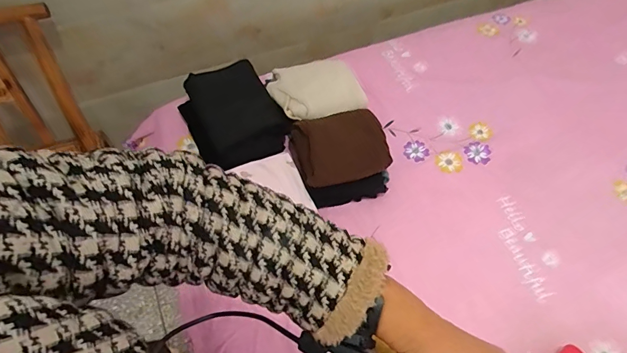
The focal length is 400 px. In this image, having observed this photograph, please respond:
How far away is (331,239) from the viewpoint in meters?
0.313

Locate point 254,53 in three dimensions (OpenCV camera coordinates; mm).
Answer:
(-218, -451, 1462)

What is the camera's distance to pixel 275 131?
929 mm

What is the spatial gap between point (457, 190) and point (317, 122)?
37.3 cm

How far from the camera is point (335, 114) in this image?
944 millimetres

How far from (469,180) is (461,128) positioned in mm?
153

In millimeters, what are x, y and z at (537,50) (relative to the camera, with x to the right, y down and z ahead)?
(657, -368, 1168)

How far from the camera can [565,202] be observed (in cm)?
94.4

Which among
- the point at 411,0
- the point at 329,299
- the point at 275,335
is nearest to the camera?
the point at 329,299

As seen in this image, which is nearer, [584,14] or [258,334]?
[258,334]

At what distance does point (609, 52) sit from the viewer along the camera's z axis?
1183mm

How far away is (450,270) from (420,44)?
25.92 inches

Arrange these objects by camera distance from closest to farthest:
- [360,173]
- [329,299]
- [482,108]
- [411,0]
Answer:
[329,299] < [360,173] < [482,108] < [411,0]

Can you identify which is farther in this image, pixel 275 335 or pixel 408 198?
pixel 408 198

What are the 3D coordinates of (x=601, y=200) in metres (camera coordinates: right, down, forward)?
(0.687, 0.056, 0.949)

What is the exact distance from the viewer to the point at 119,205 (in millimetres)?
260

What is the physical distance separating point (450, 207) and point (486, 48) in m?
0.529

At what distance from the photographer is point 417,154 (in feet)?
3.314

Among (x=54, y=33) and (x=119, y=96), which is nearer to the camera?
(x=54, y=33)

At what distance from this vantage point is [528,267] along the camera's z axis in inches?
34.27

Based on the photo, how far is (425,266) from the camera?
884 mm

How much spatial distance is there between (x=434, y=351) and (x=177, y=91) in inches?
52.98

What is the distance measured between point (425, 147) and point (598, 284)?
47.0 centimetres
